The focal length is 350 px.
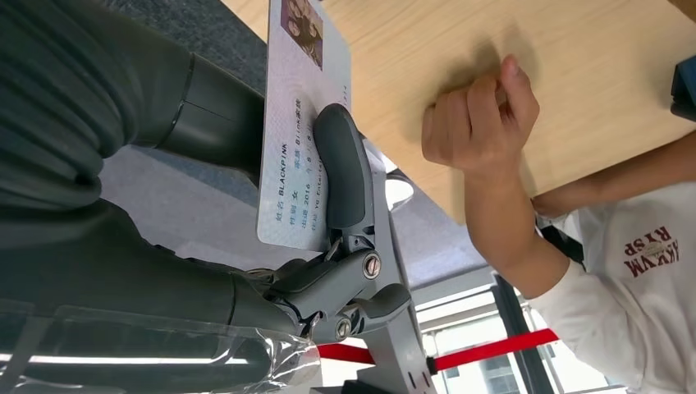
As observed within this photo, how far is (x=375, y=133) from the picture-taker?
36.9 cm

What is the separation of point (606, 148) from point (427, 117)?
0.944 feet

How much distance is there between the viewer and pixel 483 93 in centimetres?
30.7

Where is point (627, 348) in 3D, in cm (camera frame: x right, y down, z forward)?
(48.0, 25.1, 59.9)

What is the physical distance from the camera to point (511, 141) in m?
0.324

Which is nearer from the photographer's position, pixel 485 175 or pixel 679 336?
pixel 485 175

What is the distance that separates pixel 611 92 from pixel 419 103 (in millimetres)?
215

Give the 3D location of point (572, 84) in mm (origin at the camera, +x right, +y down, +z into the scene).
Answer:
(230, -119, 356)

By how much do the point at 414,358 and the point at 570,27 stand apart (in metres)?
1.140

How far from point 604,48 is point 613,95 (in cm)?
8.1

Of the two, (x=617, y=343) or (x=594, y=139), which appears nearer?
(x=594, y=139)

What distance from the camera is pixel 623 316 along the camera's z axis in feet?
2.011

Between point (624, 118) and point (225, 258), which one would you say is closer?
point (624, 118)

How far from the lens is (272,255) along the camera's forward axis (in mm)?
2128

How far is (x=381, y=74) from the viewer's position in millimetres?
307

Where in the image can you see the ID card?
(298, 123)

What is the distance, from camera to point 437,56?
299 mm

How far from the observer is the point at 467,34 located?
28.6 cm
